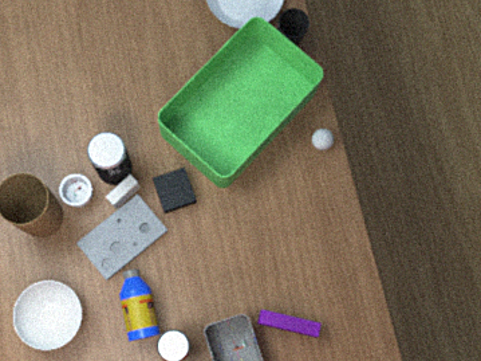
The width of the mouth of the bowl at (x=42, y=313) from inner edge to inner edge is 4.5 inches.
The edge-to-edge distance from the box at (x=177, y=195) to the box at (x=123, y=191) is 1.1 inches.
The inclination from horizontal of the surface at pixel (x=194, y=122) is 0 deg.
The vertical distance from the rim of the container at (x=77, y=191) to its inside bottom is 1.2 inches.
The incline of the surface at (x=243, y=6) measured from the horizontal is 0 deg.
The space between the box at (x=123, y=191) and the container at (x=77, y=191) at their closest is 1.1 inches.
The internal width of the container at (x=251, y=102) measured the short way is 6.6 inches.
